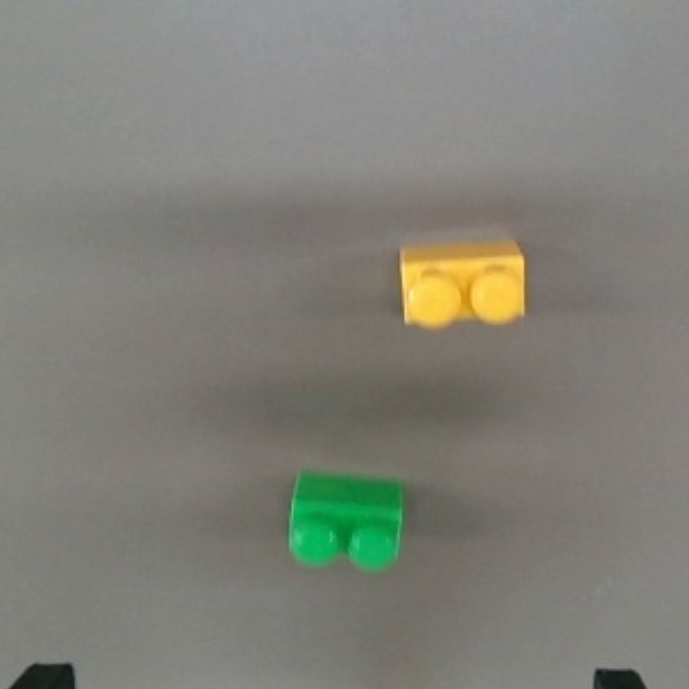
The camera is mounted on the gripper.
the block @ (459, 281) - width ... 4.0 centimetres
